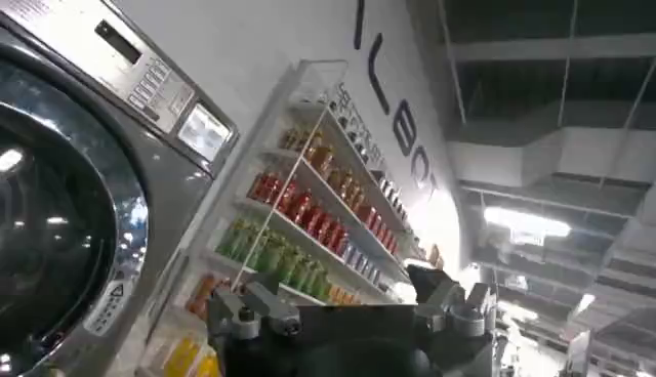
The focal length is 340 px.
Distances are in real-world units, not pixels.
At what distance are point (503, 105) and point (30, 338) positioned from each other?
219.12 inches

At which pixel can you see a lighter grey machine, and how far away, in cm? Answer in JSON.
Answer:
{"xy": [93, 184], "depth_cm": 58.8}

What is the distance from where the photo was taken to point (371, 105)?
3.237m

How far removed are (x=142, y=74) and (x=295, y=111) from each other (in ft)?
4.897

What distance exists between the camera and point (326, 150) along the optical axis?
6.871 ft

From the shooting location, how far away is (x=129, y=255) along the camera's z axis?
65.4 cm

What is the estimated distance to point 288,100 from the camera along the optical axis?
6.732ft

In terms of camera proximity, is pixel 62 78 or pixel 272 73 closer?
pixel 62 78

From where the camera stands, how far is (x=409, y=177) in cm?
437.6

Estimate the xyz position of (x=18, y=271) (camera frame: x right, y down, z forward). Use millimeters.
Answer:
(-521, 128, 559)

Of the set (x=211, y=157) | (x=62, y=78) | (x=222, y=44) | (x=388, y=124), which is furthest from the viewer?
(x=388, y=124)

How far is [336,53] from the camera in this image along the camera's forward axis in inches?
102.46

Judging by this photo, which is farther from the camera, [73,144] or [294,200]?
[294,200]

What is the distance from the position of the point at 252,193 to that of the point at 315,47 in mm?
1161

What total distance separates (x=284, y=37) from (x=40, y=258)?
6.160 ft

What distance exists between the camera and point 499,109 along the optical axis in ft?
16.301

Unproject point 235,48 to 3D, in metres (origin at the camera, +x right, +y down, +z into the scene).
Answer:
(-0.516, -0.780, 1.800)

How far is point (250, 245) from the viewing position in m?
1.765
